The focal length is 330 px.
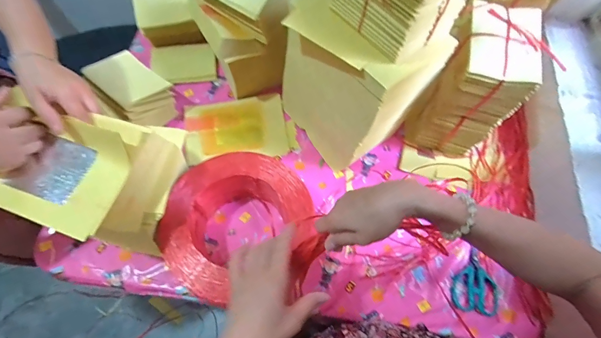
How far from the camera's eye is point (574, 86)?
68.5 centimetres

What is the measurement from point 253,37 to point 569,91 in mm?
656

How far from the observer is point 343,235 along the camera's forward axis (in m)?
0.382

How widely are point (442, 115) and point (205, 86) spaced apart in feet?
1.833

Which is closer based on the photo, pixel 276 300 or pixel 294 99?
pixel 276 300

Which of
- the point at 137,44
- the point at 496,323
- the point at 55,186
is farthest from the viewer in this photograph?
the point at 137,44

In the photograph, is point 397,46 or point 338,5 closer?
point 397,46

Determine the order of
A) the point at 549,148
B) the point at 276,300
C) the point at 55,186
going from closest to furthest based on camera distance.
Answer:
the point at 276,300 → the point at 55,186 → the point at 549,148

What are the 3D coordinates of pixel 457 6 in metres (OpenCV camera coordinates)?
(0.231, -0.239, 0.485)

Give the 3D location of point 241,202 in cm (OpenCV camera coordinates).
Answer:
(-12.6, 7.2, 70.0)

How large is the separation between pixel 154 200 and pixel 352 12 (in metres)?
0.437

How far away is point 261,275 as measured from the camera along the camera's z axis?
15.15 inches

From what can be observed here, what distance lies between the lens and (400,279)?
64.2cm

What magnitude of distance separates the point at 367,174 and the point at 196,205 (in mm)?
374

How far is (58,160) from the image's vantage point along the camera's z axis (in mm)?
485

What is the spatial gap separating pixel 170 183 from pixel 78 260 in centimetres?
26.2

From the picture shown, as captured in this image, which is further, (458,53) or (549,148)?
(549,148)

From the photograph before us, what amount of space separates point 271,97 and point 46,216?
0.521m

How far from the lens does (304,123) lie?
2.507ft

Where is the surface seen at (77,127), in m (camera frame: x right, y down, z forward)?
(-0.307, -0.057, 0.455)

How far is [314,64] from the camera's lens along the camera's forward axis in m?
0.611

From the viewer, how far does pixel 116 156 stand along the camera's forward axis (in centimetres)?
45.7

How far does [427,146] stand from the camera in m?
0.756
